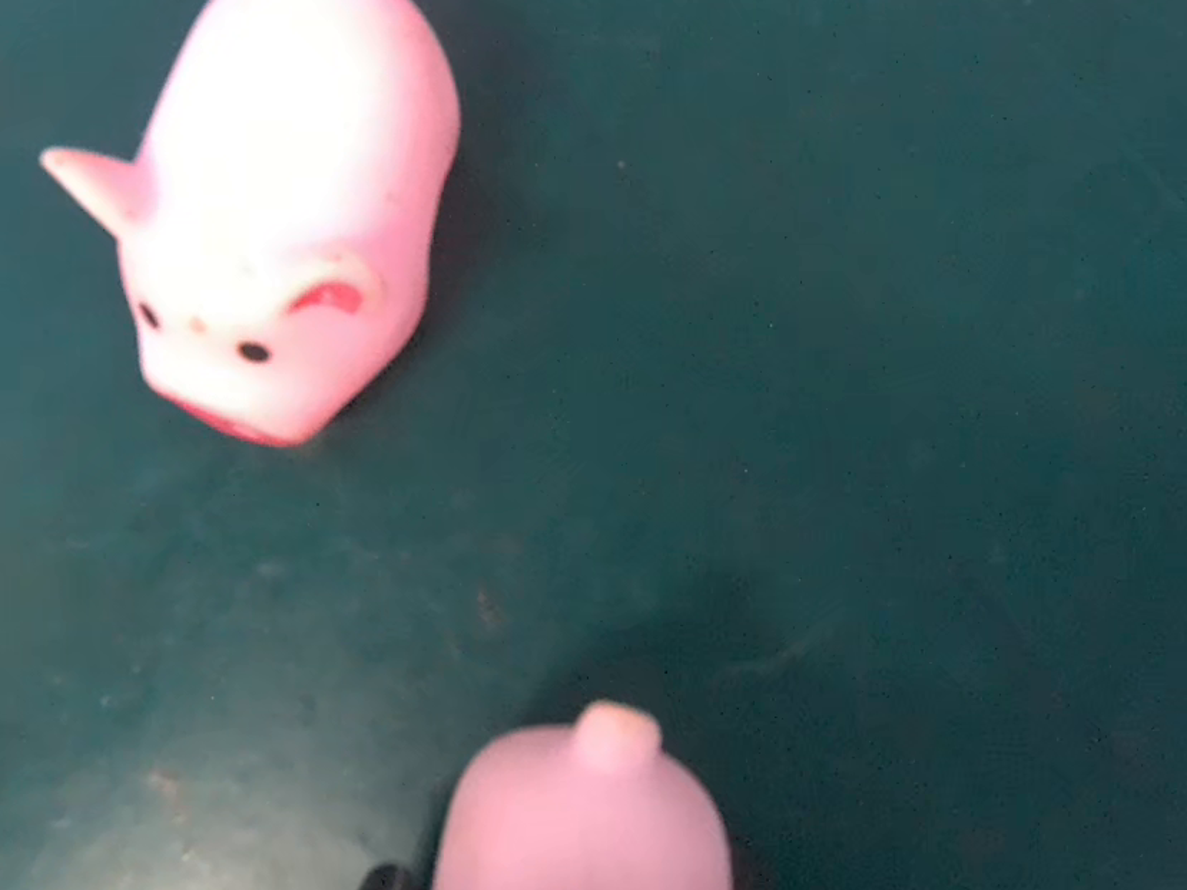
Judging by the image, how wide do you think the small pink plastic toy pig at [271, 208] is?
[A] 0.131m
[B] 0.040m
[C] 0.073m
B

